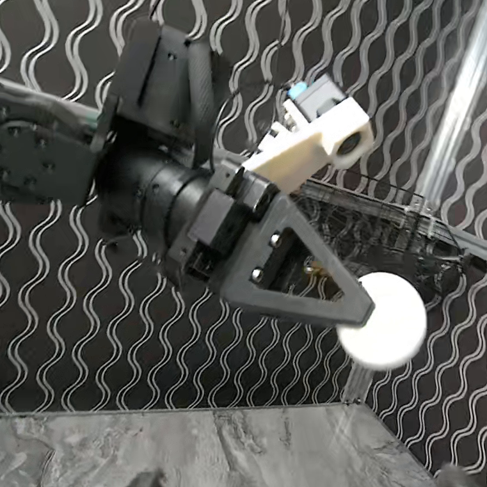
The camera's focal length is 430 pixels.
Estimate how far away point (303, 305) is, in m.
0.230
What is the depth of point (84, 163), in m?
0.255
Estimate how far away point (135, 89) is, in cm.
26.9
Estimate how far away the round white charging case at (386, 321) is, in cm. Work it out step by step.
Physical size ≈ 5.0 cm
Edge pixels: (366, 368), (405, 279)
Apparent size = √((405 − 366)² + (368 − 279)²) = 97 px
Distance from the camera = focal length × physical size ÷ apparent size = 430 × 5.0 ÷ 97 = 22.2 cm
